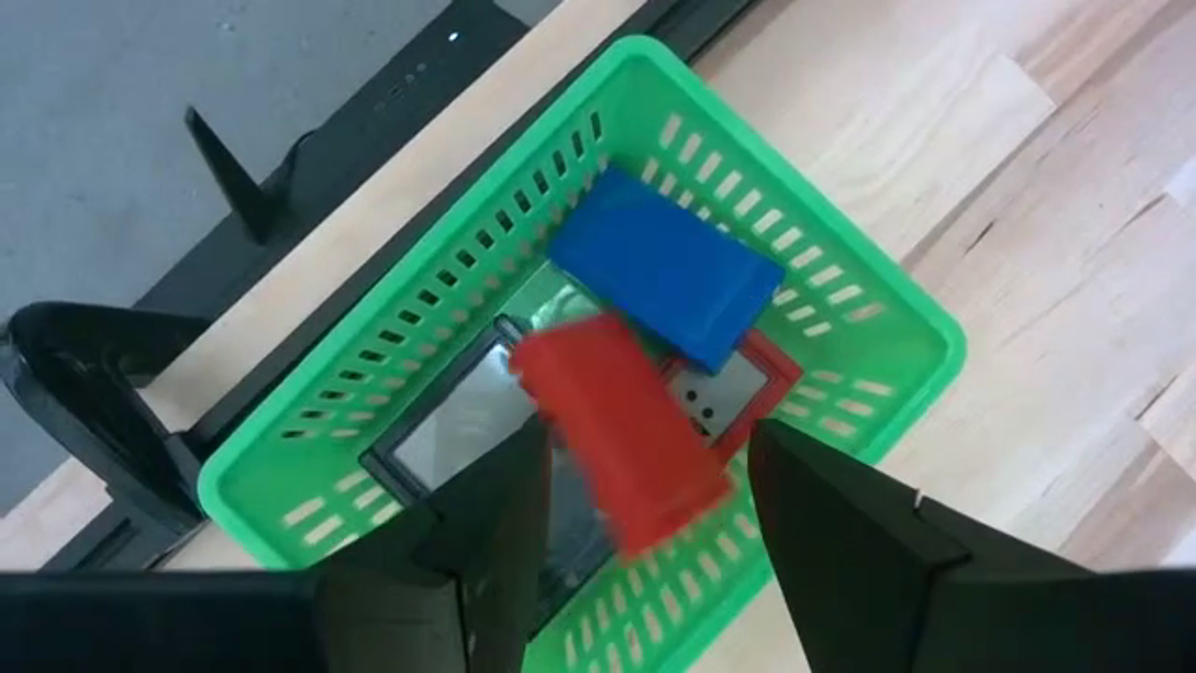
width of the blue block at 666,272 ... 0.036m
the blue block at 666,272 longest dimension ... 0.062m
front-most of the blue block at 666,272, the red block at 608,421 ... the red block
